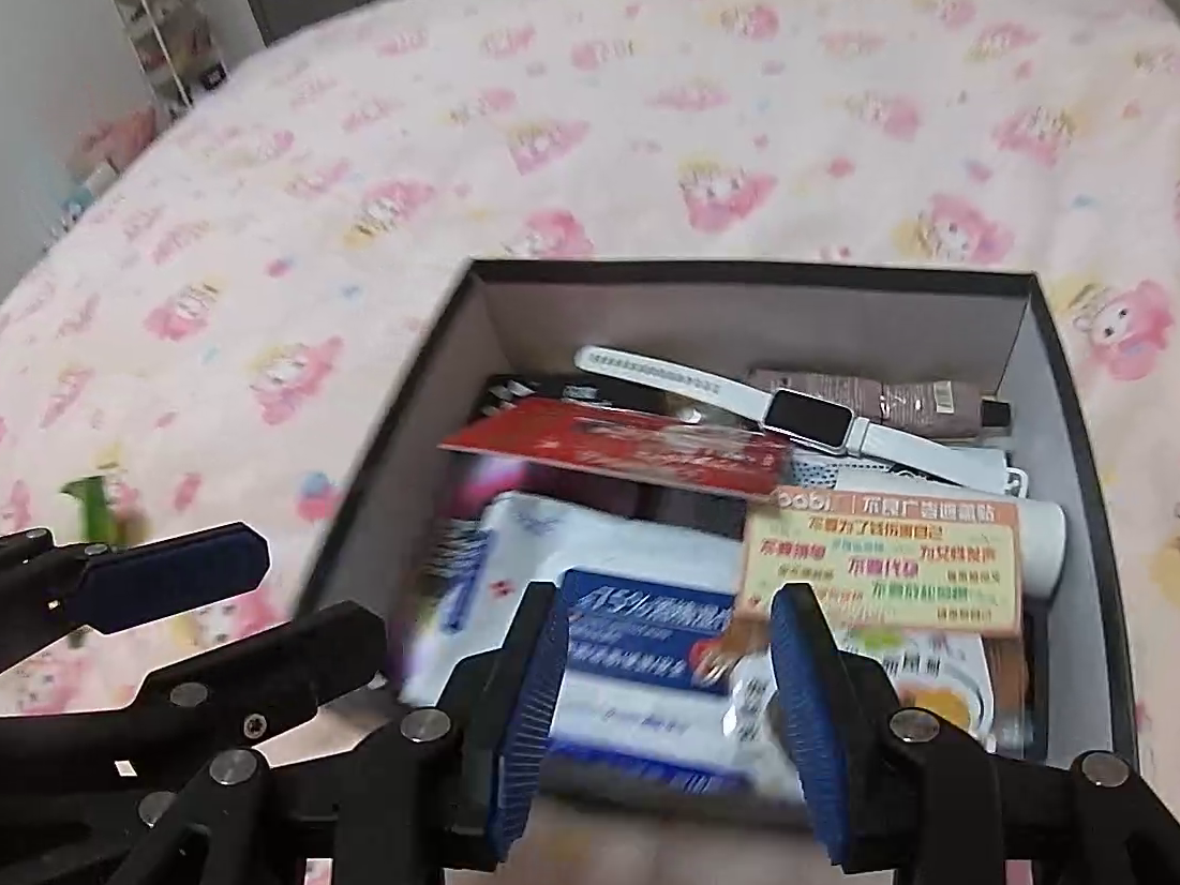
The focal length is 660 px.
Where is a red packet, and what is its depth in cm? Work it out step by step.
Pixel: (643, 447)
Edge pixels: (476, 422), (782, 469)
Size in the image = √((782 − 476)² + (469 − 422)²) = 310 px
Actual size ≈ 14.1 cm
Depth = focal length × actual size ÷ size in the image = 660 × 14.1 ÷ 310 = 30.0 cm
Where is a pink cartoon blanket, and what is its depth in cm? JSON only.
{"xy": [1006, 143], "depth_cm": 48.8}
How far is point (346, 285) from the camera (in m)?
0.496
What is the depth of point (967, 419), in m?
0.306
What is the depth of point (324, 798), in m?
0.063
